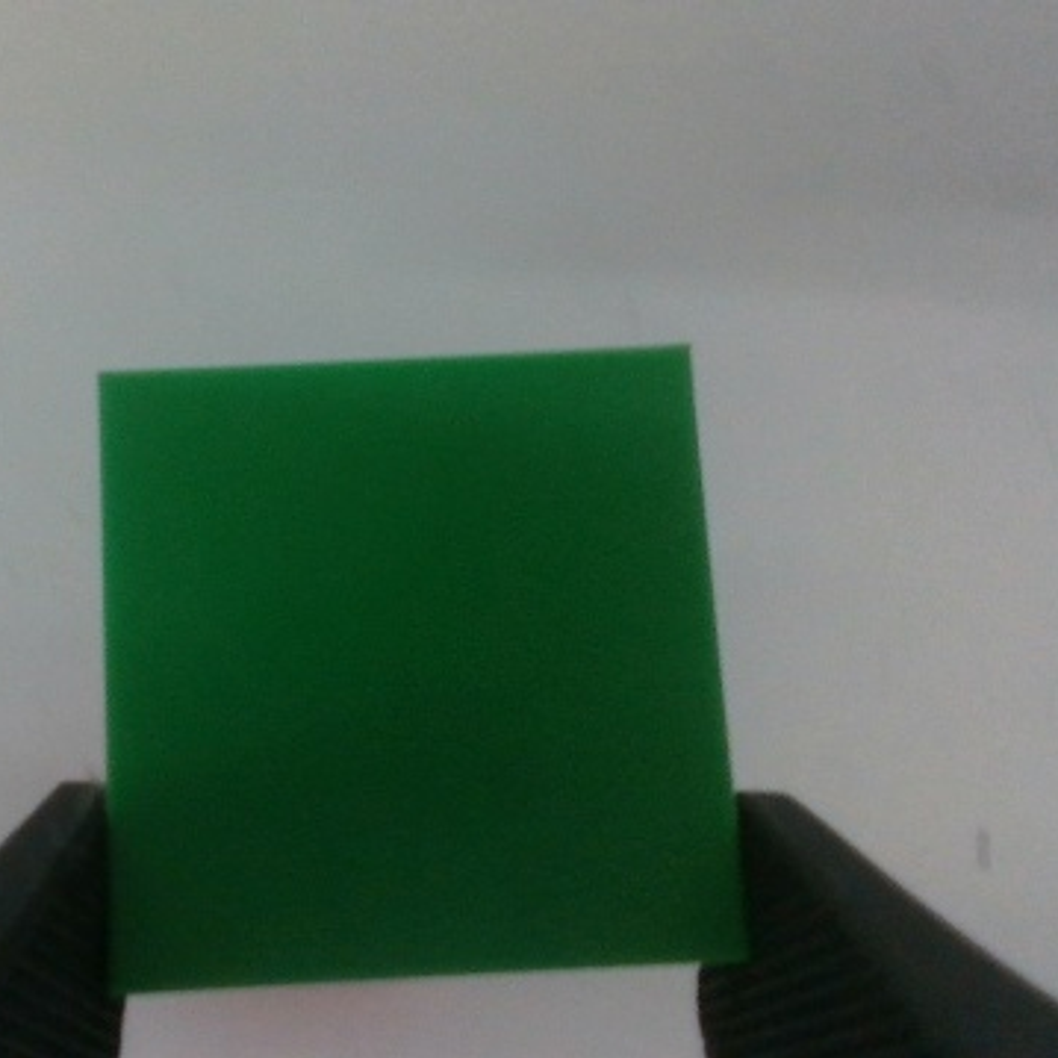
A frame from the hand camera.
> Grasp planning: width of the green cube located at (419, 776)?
around 5.0 centimeters
